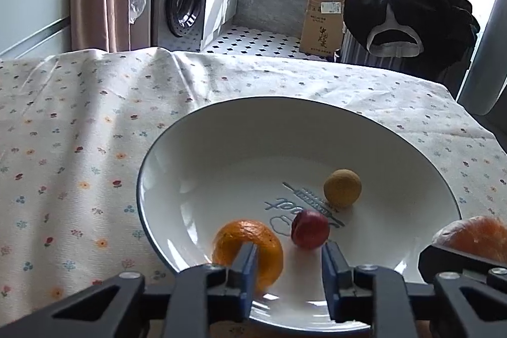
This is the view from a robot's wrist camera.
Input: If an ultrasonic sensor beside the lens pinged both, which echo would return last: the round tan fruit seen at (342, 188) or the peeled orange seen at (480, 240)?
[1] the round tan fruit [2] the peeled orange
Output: 1
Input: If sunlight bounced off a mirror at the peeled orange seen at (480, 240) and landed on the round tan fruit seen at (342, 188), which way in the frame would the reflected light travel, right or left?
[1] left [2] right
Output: 1
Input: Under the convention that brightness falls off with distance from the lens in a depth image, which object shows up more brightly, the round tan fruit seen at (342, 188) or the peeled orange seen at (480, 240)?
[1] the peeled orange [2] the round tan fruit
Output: 1
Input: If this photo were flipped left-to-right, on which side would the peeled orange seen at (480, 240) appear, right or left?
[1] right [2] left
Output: 2
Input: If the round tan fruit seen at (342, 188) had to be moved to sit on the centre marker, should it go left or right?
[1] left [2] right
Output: 1
